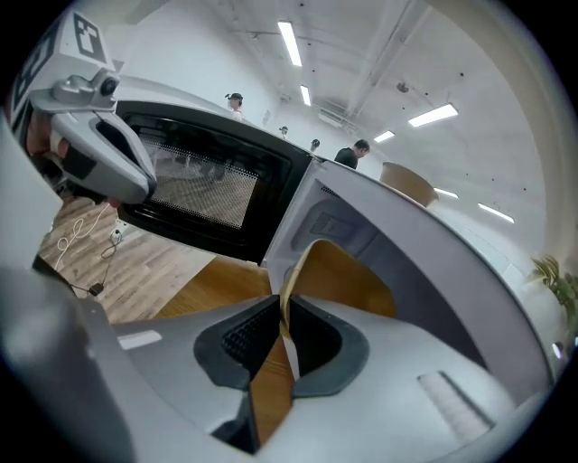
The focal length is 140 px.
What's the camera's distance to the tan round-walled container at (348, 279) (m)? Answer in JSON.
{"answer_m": 0.158}
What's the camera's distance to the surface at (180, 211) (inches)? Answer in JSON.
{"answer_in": 8.5}
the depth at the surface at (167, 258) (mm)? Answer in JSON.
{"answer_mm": 999}
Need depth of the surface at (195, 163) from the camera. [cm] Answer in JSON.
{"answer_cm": 17.7}
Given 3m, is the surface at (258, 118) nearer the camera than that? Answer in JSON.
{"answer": false}
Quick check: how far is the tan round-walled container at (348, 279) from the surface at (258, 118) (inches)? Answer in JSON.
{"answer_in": 269.0}
